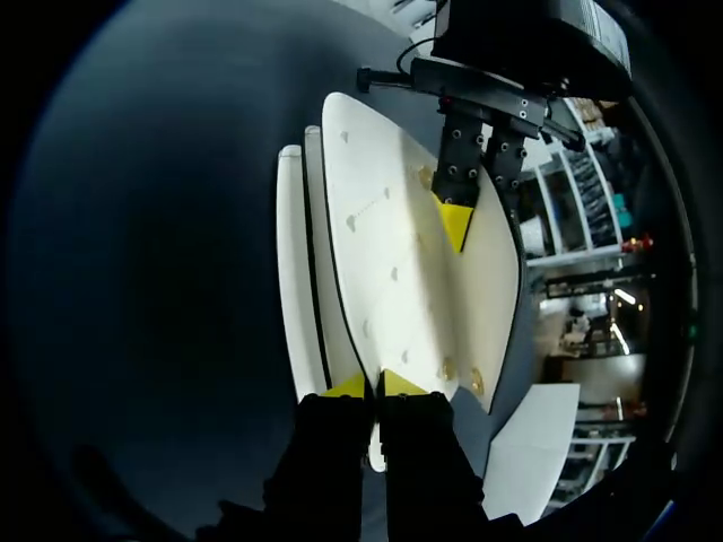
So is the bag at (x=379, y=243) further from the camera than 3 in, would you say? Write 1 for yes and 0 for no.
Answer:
1
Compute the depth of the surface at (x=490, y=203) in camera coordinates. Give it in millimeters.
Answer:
About 111 mm
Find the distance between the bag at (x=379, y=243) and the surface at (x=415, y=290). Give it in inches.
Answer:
About 1.5 in
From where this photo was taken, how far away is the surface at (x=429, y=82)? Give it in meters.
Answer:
About 0.088 m
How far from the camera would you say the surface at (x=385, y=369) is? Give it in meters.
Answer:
About 0.108 m
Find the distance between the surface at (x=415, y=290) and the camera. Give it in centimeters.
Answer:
About 14.2 cm
